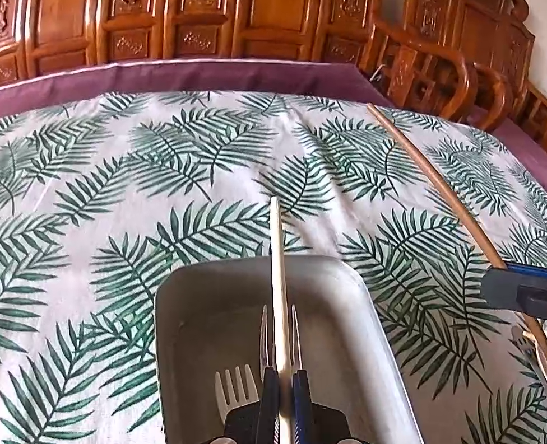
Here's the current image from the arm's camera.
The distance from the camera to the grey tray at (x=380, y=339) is 17 cm.
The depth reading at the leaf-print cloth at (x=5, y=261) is 23 cm.
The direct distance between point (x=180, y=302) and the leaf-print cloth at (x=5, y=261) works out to 19 cm.
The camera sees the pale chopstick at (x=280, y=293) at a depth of 14 cm.
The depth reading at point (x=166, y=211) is 30 cm.
